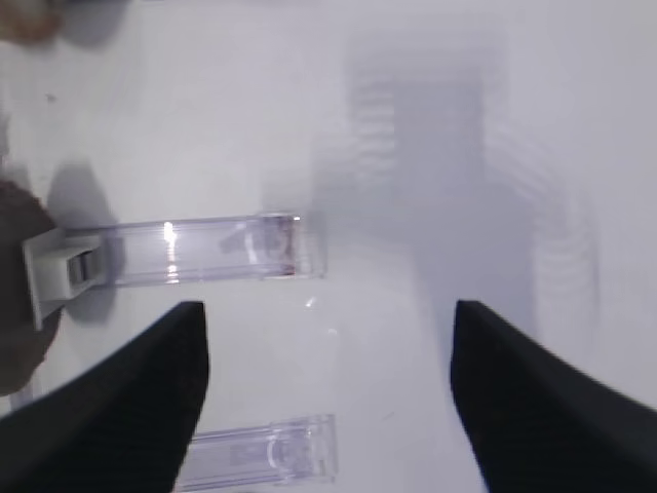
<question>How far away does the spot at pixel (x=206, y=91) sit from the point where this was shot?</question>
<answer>~26.2 cm.</answer>
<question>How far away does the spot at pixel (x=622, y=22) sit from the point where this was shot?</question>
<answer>~26.8 cm.</answer>
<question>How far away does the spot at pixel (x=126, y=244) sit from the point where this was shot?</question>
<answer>~27.2 cm.</answer>
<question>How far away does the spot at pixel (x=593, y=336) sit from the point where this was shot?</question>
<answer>~30.0 cm.</answer>
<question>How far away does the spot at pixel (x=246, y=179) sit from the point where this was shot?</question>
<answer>~27.1 cm.</answer>
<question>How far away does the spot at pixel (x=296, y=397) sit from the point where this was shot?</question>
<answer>~29.4 cm.</answer>
